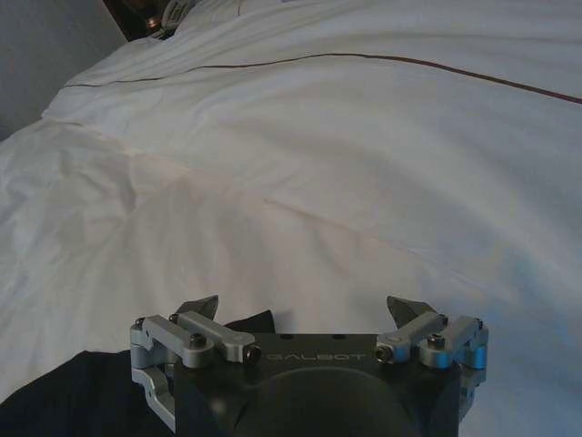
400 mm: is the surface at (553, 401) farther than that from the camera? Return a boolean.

false

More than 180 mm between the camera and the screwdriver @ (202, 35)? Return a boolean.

screwdriver not found

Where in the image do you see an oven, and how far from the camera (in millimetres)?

no oven in this image

